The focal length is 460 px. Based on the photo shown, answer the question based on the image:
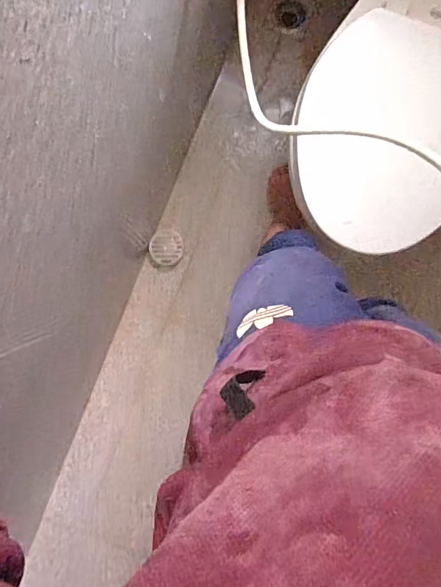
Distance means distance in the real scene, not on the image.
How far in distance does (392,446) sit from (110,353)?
37.89 inches

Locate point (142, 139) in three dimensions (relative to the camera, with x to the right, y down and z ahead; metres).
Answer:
(-0.184, -0.364, 1.054)

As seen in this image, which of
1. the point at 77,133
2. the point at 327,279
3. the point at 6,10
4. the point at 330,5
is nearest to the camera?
the point at 6,10

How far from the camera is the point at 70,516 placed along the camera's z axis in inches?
44.61

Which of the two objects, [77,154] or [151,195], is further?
[151,195]

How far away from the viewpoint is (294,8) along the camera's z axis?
101.5 centimetres

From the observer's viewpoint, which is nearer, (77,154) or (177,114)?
(77,154)

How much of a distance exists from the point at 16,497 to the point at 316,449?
105.1cm

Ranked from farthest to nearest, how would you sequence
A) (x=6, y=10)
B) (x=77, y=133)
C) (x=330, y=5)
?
(x=330, y=5)
(x=77, y=133)
(x=6, y=10)

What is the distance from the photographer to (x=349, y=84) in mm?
753

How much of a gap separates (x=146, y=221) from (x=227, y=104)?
0.35 meters

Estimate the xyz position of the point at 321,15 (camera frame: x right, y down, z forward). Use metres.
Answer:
(0.235, -0.648, 1.011)

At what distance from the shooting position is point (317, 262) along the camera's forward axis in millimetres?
631

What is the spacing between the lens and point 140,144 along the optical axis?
3.458 ft

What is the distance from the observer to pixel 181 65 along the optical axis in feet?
3.39

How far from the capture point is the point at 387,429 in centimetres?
26.7

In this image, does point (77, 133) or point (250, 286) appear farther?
point (250, 286)

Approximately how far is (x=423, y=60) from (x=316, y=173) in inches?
9.87

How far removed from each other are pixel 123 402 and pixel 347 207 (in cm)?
71.7

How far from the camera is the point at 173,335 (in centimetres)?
115.6

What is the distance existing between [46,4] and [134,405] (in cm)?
96.1

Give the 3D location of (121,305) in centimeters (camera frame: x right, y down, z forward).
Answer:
(-23.8, 2.5, 113.2)

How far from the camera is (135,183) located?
107.1 cm
